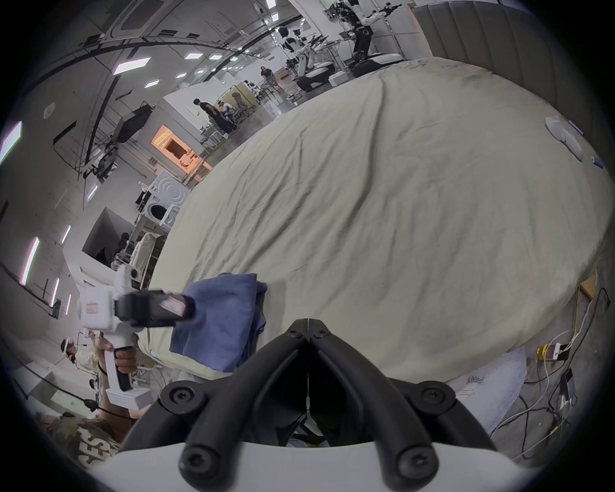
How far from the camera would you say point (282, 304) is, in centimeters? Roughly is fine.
approximately 25 centimeters
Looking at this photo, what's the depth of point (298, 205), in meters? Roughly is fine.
approximately 0.34 meters
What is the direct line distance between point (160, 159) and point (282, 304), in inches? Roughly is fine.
approximately 348 inches
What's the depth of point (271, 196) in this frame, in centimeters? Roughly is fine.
approximately 41 centimeters
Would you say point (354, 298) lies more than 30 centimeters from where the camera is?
no
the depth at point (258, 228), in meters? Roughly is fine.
approximately 0.38 meters
